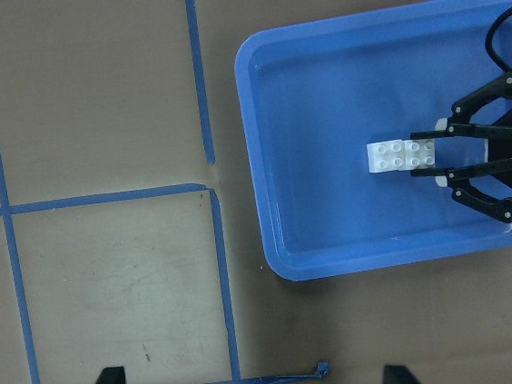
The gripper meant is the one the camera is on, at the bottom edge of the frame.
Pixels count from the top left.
In this image, the tray at (339, 228) sits on the gripper's right.
Along the gripper's pointing direction, the tray at (339, 228) lies ahead of the fingertips by 32.3 centimeters.
In the wrist camera image, pointing straight at the tray at (339, 228) requires the gripper to move up.
